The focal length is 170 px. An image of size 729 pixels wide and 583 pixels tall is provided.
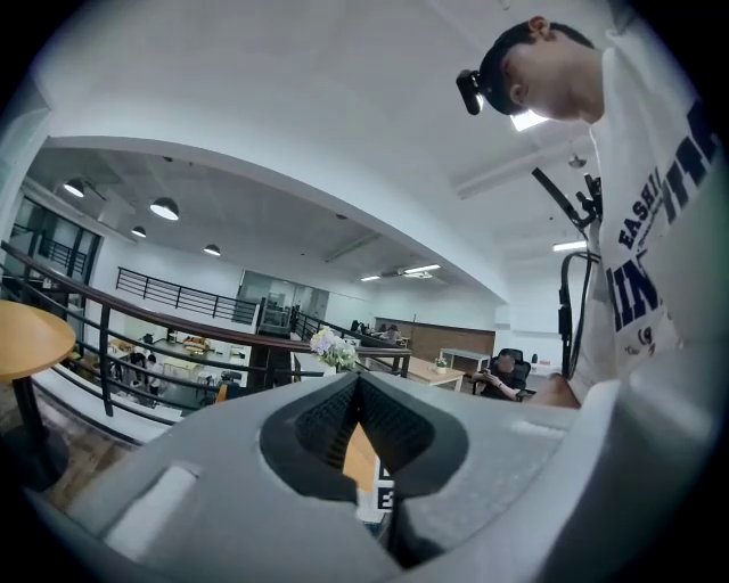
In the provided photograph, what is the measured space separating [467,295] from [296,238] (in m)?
5.775

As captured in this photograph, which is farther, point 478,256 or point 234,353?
point 234,353

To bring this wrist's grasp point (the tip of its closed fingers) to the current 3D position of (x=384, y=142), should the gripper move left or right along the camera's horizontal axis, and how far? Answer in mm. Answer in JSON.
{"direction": "right", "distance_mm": 269}

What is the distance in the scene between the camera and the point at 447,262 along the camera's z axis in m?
2.149

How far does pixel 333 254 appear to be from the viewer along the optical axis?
6.396 meters

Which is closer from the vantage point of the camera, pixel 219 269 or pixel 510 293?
pixel 510 293

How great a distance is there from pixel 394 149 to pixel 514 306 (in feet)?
14.543

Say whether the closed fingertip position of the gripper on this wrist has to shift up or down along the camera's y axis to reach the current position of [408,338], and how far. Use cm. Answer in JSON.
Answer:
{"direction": "down", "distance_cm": 177.4}

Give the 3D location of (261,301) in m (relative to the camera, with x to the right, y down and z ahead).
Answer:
(-3.697, 0.459, 5.857)

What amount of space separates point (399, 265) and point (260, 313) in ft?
17.860

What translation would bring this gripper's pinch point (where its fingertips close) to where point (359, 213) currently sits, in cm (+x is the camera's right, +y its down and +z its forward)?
(-2.6, -73.3, 136.6)

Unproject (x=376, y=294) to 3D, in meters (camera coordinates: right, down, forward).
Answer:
(0.656, 0.240, 7.445)

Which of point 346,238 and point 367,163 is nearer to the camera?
point 367,163

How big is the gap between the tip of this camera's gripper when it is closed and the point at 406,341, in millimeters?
6446

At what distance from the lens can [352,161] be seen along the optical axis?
143.7 cm

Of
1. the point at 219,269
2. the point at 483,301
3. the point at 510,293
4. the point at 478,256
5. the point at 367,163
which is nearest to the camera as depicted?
the point at 367,163

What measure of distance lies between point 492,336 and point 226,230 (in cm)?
893.2

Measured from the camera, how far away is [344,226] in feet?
14.565

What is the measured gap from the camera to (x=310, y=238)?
5.444 meters

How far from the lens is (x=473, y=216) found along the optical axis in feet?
8.956

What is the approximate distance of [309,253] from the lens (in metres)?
6.393

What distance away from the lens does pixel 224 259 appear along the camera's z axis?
4.916 metres

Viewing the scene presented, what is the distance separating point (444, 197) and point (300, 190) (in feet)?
6.805

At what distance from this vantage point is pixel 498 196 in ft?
7.538

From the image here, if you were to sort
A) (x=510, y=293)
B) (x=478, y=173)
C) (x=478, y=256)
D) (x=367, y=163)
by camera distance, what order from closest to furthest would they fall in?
(x=367, y=163)
(x=478, y=173)
(x=478, y=256)
(x=510, y=293)

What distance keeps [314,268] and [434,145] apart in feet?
18.117

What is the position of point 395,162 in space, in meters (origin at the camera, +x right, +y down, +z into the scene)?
(0.409, -1.506, 1.757)
